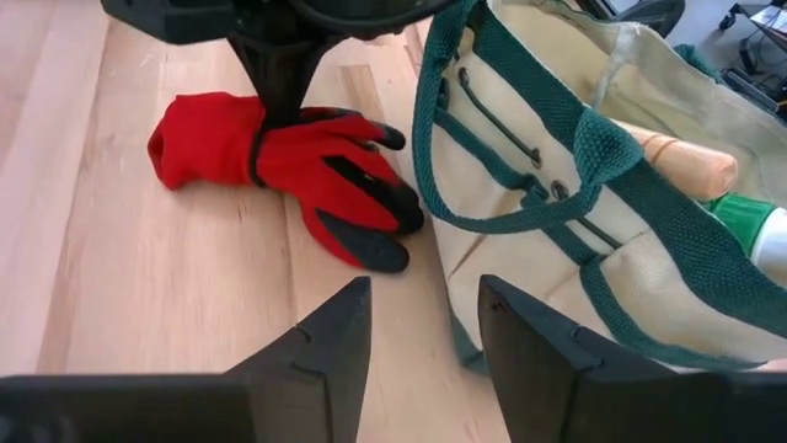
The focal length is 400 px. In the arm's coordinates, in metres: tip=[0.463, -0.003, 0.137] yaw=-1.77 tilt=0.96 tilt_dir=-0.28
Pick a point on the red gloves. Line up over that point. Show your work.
Red gloves: pixel (289, 166)
Where the gripper would land: (377, 395)
Error right in the picture ≈ -0.063 m
Error up in the picture ≈ 0.129 m
Picture right, in the arm's axes = (cos(yaw), sin(yaw)) = (cos(-1.77), sin(-1.77)) = (-0.198, -0.980)
Picture up, in the arm's axes = (-sin(yaw), cos(yaw)) = (0.980, -0.198)
Move = error right × picture right + error up × picture up = -0.063 × (-0.198, -0.980) + 0.129 × (0.980, -0.198) = (0.139, 0.036) m
Goal = tip + move = (0.463, -0.003) + (0.139, 0.036) = (0.602, 0.033) m
Distance to move = √(0.139² + 0.036²) = 0.144 m
Already lined up (within 0.02 m)? 0.144 ≥ 0.02, so no
